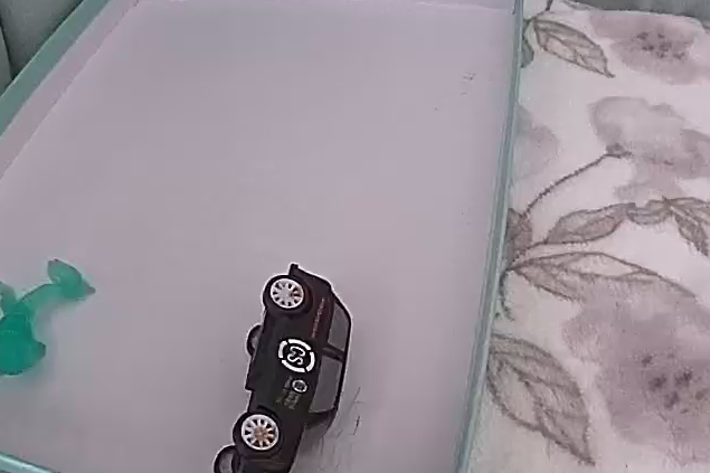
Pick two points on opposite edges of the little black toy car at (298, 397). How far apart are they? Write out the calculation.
Actual size ≈ 2.7 cm
Edge pixels: (245, 383), (337, 408)
Size in pixels = √((337 - 245)² + (408 - 383)²) = 95 px
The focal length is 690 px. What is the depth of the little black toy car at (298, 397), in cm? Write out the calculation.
Distance from the camera = focal length · actual size / size in pixels = 690 · 2.7 / 95 = 19.6 cm
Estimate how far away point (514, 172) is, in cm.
27.2
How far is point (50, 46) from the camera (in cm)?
32.2
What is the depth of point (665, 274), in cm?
23.4
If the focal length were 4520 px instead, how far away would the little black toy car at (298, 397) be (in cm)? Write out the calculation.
Distance from the camera = focal length · actual size / size in pixels = 4520 · 2.7 / 95 = 128.5 cm
